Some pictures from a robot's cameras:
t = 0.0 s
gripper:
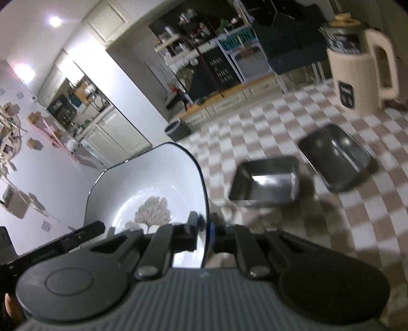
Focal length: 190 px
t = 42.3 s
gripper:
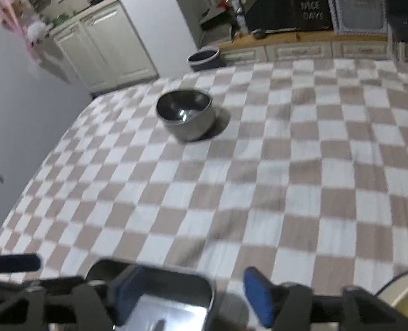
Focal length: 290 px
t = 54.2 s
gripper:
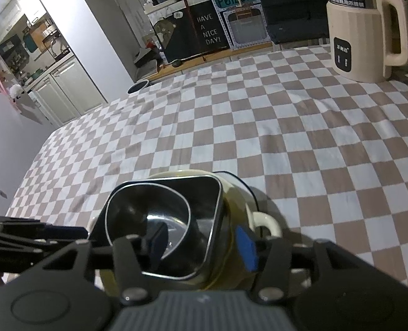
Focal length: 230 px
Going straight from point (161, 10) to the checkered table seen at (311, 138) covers 6.6 ft.
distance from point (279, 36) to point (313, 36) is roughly 0.9 ft
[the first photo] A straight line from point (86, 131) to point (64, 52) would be 4.3 ft long.
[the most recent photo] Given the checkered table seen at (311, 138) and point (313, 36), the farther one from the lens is point (313, 36).
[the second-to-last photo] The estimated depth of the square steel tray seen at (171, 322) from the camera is 0.8 ft.
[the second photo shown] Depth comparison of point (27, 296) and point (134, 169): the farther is point (134, 169).
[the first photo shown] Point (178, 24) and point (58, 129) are 5.1 ft apart.
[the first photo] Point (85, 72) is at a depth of 5.8 ft.
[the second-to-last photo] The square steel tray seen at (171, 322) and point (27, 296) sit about 0.7 ft from each other.
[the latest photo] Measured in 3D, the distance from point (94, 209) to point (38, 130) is 3.8 ft.
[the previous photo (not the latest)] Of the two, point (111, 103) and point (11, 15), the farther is point (11, 15).
